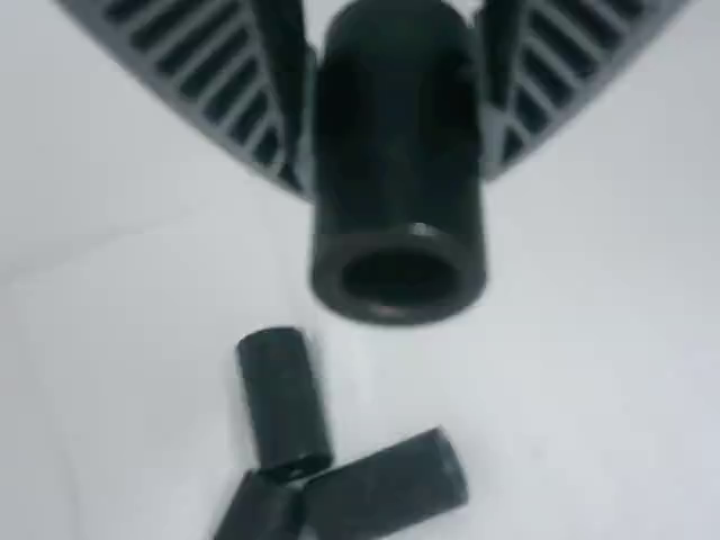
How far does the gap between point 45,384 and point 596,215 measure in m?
0.30

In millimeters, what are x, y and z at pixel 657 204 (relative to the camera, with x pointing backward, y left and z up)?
(-283, -168, 32)

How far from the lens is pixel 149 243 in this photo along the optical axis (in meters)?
0.24

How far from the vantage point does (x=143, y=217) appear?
0.24 metres

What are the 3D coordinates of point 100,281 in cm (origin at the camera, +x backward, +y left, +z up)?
(-24.5, 12.1, -0.9)

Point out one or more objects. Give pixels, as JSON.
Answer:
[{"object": "loose sleeves", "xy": [284, 395]}, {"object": "black sleeve", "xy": [397, 264]}]

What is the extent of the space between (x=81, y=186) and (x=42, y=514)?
17.2 cm

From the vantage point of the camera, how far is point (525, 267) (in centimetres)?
28.0

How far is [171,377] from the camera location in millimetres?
261

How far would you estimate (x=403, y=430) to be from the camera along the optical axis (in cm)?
28.8

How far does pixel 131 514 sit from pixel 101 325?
10.5cm

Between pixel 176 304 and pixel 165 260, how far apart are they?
0.02 meters

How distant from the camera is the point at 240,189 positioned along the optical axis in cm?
24.6

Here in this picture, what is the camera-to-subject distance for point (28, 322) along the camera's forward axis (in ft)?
0.80

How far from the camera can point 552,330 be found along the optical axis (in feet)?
0.95
